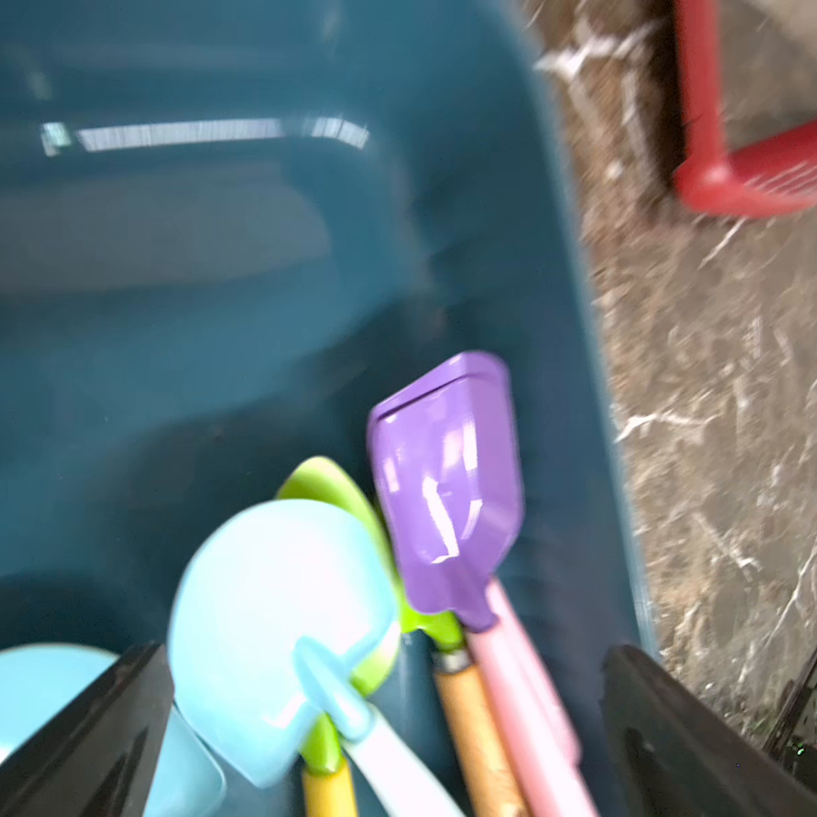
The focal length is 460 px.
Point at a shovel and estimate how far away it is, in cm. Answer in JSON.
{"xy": [282, 611], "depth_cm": 14.4}
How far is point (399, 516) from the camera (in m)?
0.175
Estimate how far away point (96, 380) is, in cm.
13.9
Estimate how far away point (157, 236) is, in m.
0.147
